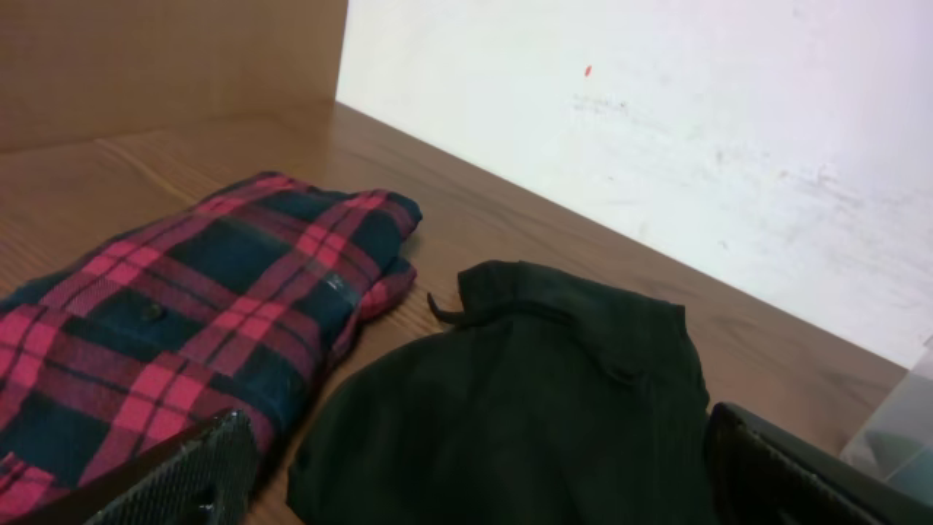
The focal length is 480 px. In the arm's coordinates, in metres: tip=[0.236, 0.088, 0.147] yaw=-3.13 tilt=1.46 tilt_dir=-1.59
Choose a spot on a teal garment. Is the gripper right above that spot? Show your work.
Teal garment: at (526, 420)
Spot straight below the gripper: below the picture
Gap right in the picture ≈ 0.066 m
Gap up in the picture ≈ 0.104 m
Picture right, in the arm's axes = (cos(yaw), sin(yaw)) = (cos(-3.13), sin(-3.13)) = (-1.000, -0.012)
Picture up, in the arm's axes = (-sin(yaw), cos(yaw)) = (0.012, -1.000)
Move = gap right × picture right + gap up × picture up = 0.066 × (-1.000, -0.012) + 0.104 × (0.012, -1.000) = (-0.065, -0.105) m
Goal = tip + move = (0.236, 0.088) + (-0.065, -0.105) = (0.171, -0.017) m
Distance to move = √((-0.065)² + (-0.105)²) = 0.123 m
Lined up (within 0.02 m)? 0.123 ≥ 0.02, so no
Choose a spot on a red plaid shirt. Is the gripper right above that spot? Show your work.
Red plaid shirt: at (196, 321)
Spot straight below the gripper: below the picture
Gap right in the picture ≈ -0.111 m
Gap up in the picture ≈ 0.123 m
Picture right, in the arm's axes = (cos(yaw), sin(yaw)) = (cos(-3.13), sin(-3.13)) = (-1.000, -0.012)
Picture up, in the arm's axes = (-sin(yaw), cos(yaw)) = (0.012, -1.000)
Move = gap right × picture right + gap up × picture up = -0.111 × (-1.000, -0.012) + 0.123 × (0.012, -1.000) = (0.112, -0.122) m
Goal = tip + move = (0.236, 0.088) + (0.112, -0.122) = (0.348, -0.034) m
Distance to move = √(0.112² + (-0.122)²) = 0.166 m
Lined up (within 0.02 m)? 0.166 ≥ 0.02, so no
